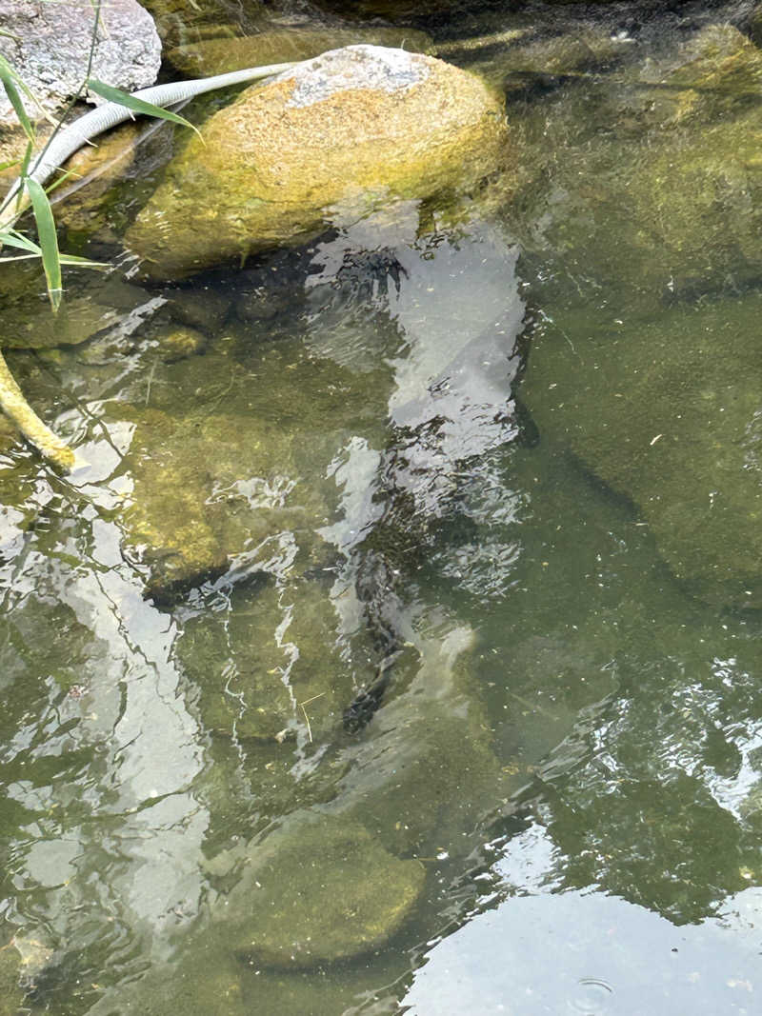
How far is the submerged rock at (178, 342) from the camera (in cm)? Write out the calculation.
Edges: (157, 353), (203, 335)
Physical size ≈ 19.5 cm
Apparent size = √((203 − 157)² + (353 − 335)²) = 49 px
Focal length ≈ 870 px
Distance from the camera = focal length × physical size / apparent size = 870 × 19.5 / 49 = 346.2 cm
